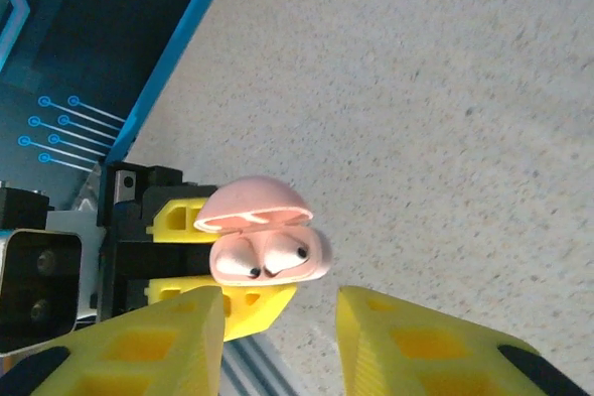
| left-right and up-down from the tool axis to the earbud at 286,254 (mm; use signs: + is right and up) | [3, -21] |
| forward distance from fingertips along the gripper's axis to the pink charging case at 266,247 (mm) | 49 |
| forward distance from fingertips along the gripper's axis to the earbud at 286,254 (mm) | 44 |
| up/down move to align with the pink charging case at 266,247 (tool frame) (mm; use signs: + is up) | -23 |
